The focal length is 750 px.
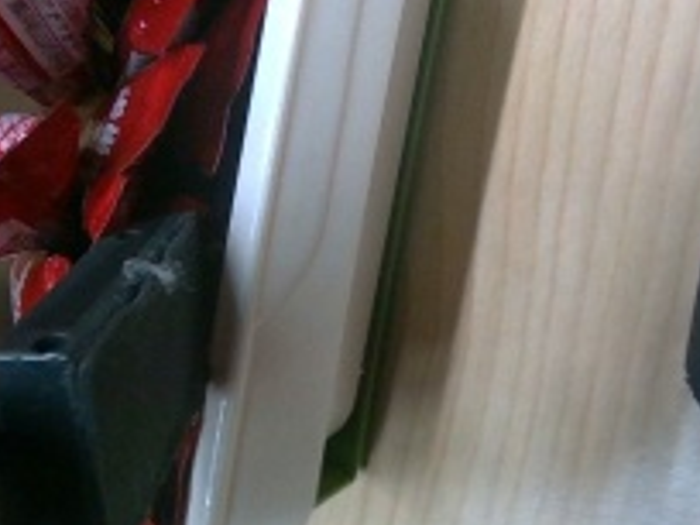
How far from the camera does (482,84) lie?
0.151 metres

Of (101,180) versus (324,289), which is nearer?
(101,180)

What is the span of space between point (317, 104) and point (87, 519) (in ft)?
0.188

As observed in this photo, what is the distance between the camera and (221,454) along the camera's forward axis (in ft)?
0.317

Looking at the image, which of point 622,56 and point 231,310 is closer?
point 231,310

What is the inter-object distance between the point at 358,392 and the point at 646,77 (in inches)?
3.58

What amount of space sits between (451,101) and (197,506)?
9.8 cm

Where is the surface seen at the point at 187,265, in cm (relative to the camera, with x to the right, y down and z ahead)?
(-1.8, 0.0, 8.4)

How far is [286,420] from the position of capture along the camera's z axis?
0.110m

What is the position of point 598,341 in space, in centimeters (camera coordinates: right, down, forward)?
(4.3, 1.4, 12.8)

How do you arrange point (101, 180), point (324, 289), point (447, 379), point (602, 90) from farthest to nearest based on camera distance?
point (447, 379), point (602, 90), point (324, 289), point (101, 180)

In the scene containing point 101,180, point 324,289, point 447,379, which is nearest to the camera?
point 101,180

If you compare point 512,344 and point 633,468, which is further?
point 512,344

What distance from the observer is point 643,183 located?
122 millimetres

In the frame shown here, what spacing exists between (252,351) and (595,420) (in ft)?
0.224

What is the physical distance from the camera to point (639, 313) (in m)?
0.122

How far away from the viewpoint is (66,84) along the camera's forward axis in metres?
0.095

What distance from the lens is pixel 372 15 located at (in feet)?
0.338

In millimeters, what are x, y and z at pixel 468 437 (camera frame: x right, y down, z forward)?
(24, 35, 151)

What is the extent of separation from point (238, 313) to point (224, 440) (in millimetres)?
19

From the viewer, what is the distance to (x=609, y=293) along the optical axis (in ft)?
0.416

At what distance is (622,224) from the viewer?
0.126 metres

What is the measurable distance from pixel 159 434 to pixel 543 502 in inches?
3.31
